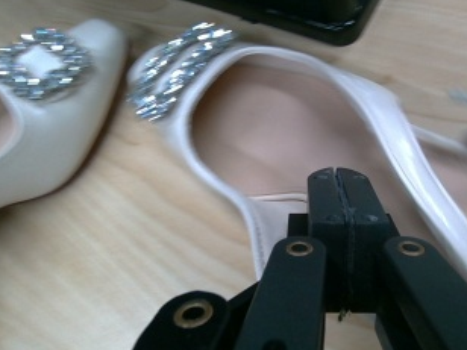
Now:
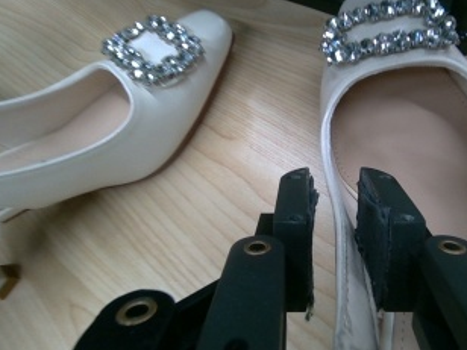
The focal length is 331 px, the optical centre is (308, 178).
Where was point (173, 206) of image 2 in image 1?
[85, 215]
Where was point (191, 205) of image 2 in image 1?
[102, 212]
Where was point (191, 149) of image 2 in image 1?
[99, 158]
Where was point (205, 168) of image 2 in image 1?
[112, 176]
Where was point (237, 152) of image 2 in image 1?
[143, 157]
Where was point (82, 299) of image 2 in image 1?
[1, 315]
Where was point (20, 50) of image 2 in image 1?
out of view
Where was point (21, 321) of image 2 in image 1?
out of view
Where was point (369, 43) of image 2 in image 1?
moved
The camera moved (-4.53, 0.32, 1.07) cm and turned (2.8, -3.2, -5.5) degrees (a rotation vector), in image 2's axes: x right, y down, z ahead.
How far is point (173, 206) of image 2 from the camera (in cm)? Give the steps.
In image 1: (85, 215)
Lens distortion: small
With the camera's turn undone = (85, 215) rotated by (-2.8, 3.2, 5.5) degrees = (107, 210)
Shift in x = 107 - 173 = -66 px
Pixels from centre = 107 - 308 = -201 px
Depth = (focal length * move right - pixels from centre * move ahead) / shift = (331 * (-4.53) - (-201) * 1.07) / (-66) = (-1499.43 - (-215.07)) / (-66) = -1284.36 / (-66) = 19.5 cm
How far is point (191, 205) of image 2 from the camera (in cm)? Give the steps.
In image 1: (102, 212)
Lens distortion: small
With the camera's turn undone = (102, 212) rotated by (-2.8, 3.2, 5.5) degrees = (123, 209)
Shift in x = 123 - 191 = -68 px
Pixels from centre = 123 - 308 = -185 px
Depth = (focal length * move right - pixels from centre * move ahead) / shift = (331 * (-4.53) - (-185) * 1.07) / (-68) = (-1499.43 - (-197.95)) / (-68) = -1301.48 / (-68) = 19.1 cm
